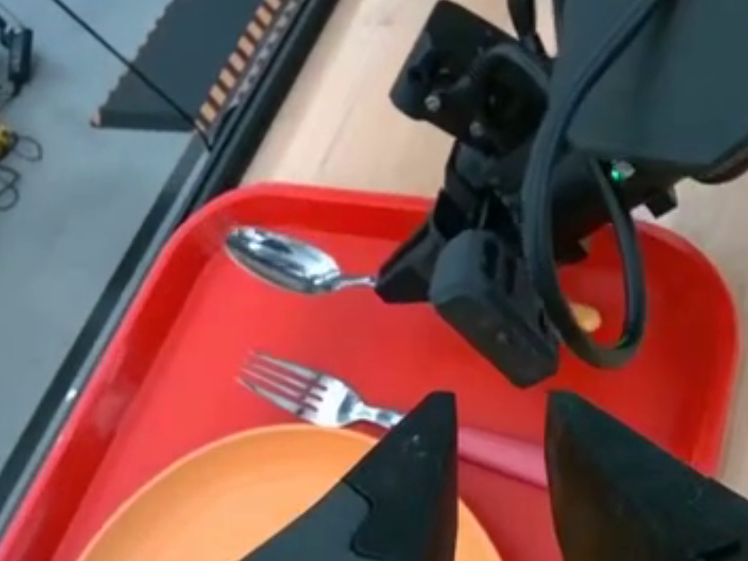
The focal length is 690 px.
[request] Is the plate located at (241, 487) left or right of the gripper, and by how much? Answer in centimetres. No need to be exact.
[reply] 12 cm left.
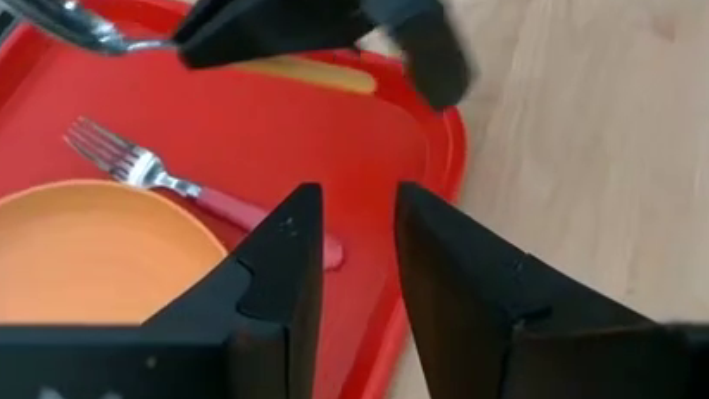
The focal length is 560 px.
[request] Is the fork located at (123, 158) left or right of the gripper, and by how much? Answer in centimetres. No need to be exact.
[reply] 14 cm left.
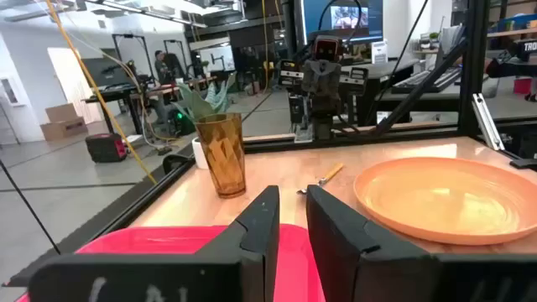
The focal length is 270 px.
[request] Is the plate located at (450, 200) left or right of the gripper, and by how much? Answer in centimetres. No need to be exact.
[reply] 28 cm right.
